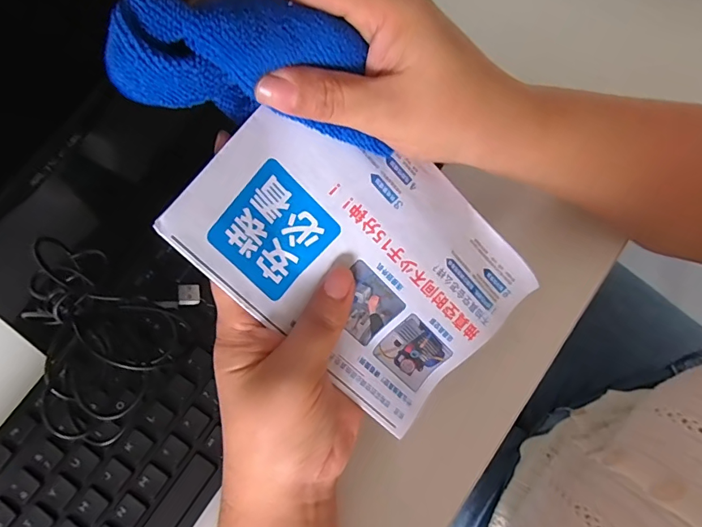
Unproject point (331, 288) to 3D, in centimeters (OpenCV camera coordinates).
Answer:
(-0.9, 1.2, 21.2)

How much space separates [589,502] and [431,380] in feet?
0.33

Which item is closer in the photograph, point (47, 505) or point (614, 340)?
point (47, 505)

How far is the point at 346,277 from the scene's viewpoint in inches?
8.47

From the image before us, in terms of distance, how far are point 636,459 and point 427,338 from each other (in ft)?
0.40

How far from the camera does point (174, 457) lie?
261 mm

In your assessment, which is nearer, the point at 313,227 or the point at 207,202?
the point at 207,202

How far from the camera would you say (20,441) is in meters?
0.26

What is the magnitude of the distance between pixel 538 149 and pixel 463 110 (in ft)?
0.15

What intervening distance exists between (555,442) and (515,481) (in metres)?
0.05

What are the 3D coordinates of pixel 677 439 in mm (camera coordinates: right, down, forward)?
(160, 86, 221)

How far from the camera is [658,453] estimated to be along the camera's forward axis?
0.22 m

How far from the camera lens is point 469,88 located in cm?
18.9

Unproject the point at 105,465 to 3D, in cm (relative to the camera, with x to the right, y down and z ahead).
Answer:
(-14.1, 11.6, 25.9)

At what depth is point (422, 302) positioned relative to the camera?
235 millimetres

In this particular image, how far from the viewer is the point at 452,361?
0.816 ft

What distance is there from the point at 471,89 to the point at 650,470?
200 mm

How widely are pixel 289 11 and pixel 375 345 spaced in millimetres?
157

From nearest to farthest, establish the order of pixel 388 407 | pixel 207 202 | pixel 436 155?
pixel 207 202 → pixel 436 155 → pixel 388 407

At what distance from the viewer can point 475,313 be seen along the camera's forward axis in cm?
24.3

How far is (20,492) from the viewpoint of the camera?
254mm

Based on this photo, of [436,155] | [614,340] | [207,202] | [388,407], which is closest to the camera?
[207,202]

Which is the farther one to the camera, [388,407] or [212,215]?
[388,407]
